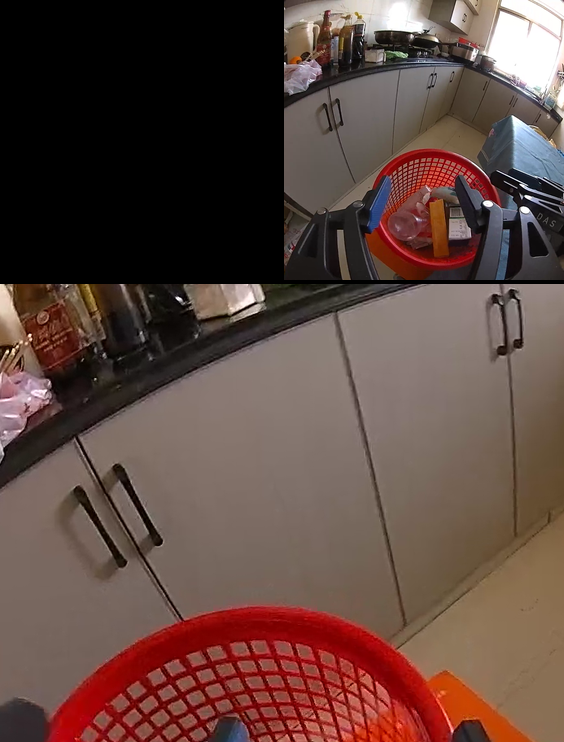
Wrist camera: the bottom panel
Is the surface at (415, 428) more distant from the camera than 100 centimetres?
No
How far does the surface at (95, 674) sit from the surface at (175, 314) in cm?
roughly 64.4 centimetres
In this picture, how far from the camera is the surface at (22, 359) in cm?
Somewhere near 59.0 centimetres.
Checking: how far is the surface at (377, 373) from the surface at (53, 459) in cm?
Looks like 49.0 centimetres.
Depth comparison between the surface at (175, 314) and the surface at (53, 459): which is farther?
The surface at (175, 314) is further.
How distant is the surface at (261, 631) from the surface at (415, 428) in cm?
Roughly 68.1 centimetres.
How much farther from the viewer is the surface at (377, 373) than the surface at (261, 631) in cm?
The surface at (377, 373) is 51.8 centimetres farther back.
Checking: how far is the surface at (95, 674) from my camera right now in cm?
Around 24.2 centimetres.
